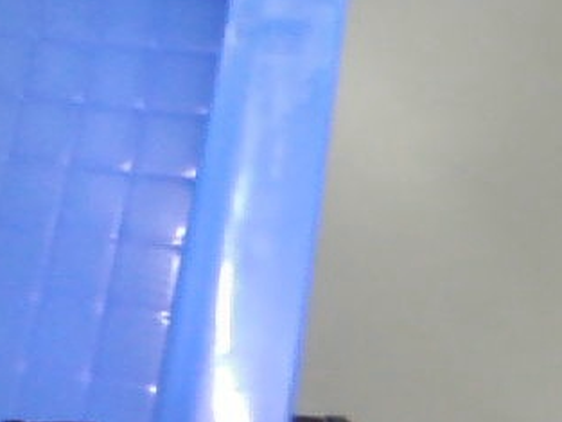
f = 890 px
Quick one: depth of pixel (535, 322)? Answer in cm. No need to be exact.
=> Pixel (535, 322) sits about 113 cm away.
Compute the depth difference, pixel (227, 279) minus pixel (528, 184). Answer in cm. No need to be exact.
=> Looks like -105 cm.
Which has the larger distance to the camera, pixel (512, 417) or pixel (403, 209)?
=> I think pixel (403, 209).
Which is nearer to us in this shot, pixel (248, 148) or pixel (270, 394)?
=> Should be pixel (270, 394).
